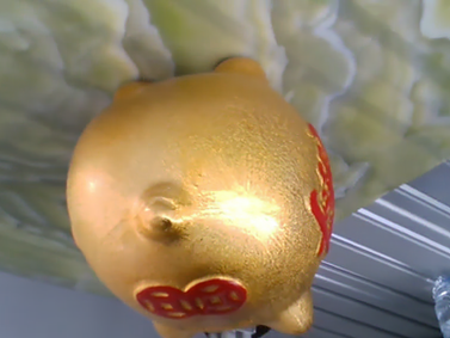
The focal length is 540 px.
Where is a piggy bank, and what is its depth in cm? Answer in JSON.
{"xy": [199, 192], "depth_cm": 21.4}
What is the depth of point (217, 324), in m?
0.26
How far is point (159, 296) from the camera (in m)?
0.24
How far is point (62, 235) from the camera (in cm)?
43.7
